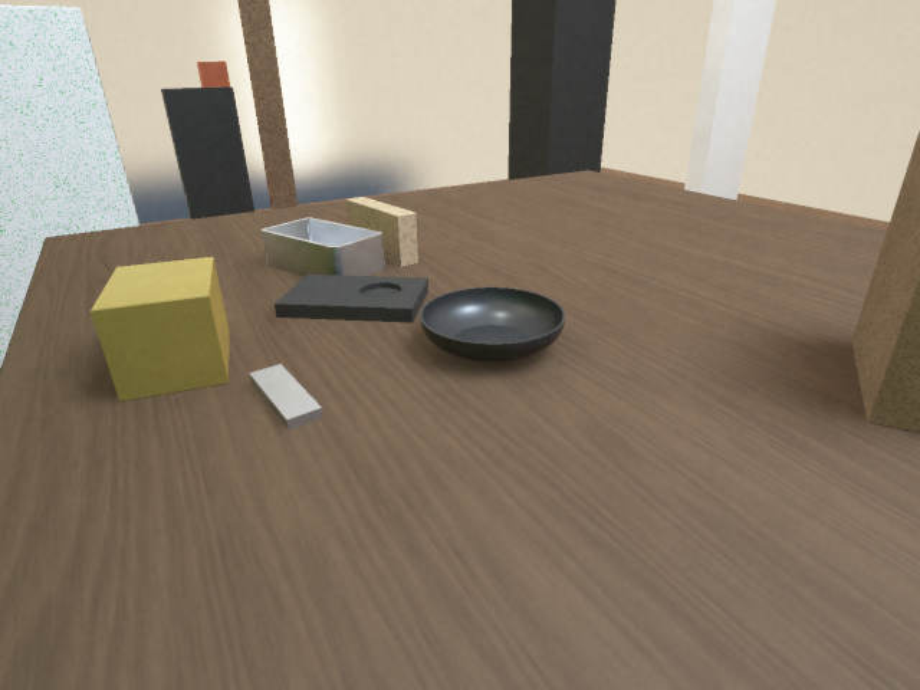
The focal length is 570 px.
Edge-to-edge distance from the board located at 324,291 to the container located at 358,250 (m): 0.005
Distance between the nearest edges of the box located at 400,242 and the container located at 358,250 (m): 0.013
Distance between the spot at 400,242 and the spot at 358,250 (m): 0.050
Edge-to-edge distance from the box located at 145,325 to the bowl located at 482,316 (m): 0.133
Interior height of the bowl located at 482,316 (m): 0.024
